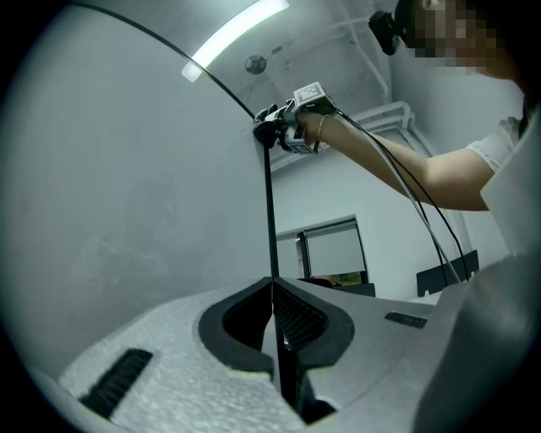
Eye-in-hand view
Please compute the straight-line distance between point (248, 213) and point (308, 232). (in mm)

1666

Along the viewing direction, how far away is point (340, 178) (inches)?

60.8

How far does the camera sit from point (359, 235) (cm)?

131.8

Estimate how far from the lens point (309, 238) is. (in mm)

1733

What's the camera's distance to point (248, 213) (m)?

0.210

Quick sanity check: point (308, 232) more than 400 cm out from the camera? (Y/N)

N.

